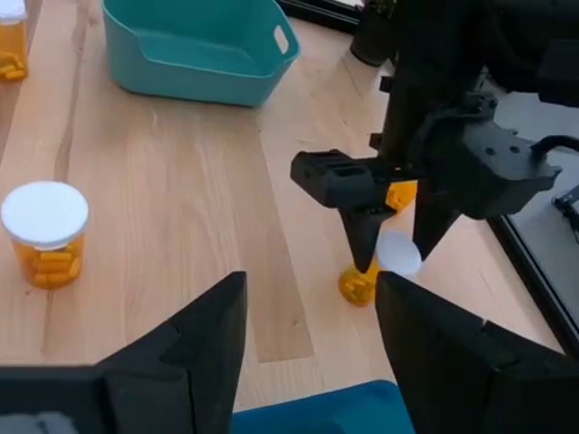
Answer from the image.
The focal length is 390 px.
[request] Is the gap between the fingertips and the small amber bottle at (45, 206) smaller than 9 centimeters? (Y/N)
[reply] N
